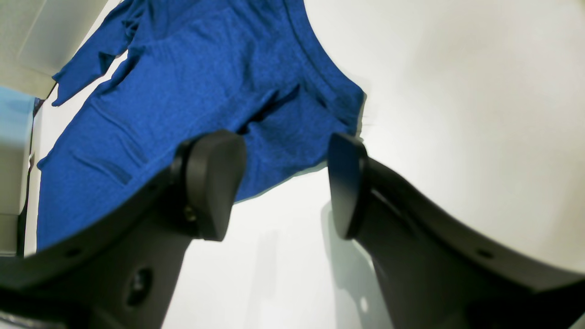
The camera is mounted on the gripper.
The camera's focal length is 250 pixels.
camera to the cloth at pixel <192, 82> distance pls
No need to be exact. Tell me briefly. 31 cm from the camera.
What depth would a depth sensor at the camera report for point <4, 53>? No need to be exact. Answer in a sentence. Point <4, 53> sits about 57 cm away.
Depth-wise, point <413, 88> or point <125, 156>: which comes first? Tell me briefly. Point <413, 88>, I think.
